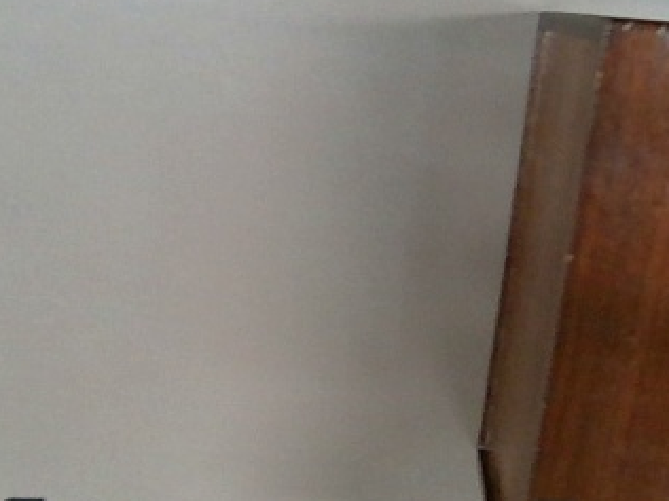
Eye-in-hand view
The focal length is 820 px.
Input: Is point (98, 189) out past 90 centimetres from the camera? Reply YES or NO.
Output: NO
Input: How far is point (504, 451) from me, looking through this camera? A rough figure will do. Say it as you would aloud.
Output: fifty-three centimetres
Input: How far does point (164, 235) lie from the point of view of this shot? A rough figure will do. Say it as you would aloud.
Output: sixty-four centimetres
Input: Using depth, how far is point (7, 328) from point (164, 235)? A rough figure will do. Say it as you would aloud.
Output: sixteen centimetres
